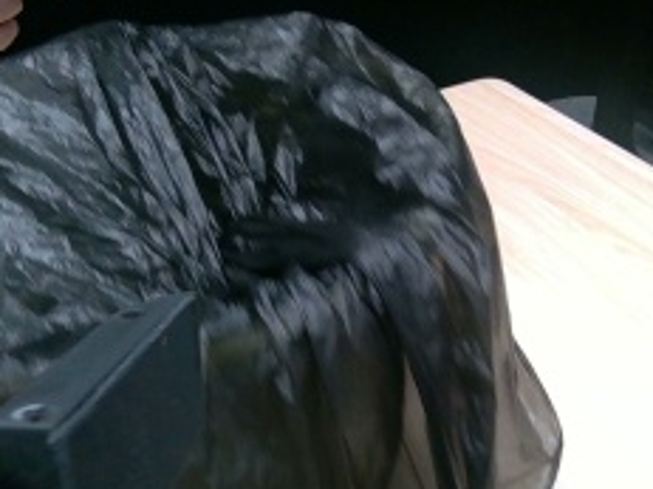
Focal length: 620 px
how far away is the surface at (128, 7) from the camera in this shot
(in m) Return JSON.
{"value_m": 1.21}
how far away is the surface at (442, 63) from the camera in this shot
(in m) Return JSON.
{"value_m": 1.53}
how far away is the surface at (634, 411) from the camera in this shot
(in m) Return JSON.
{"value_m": 0.34}
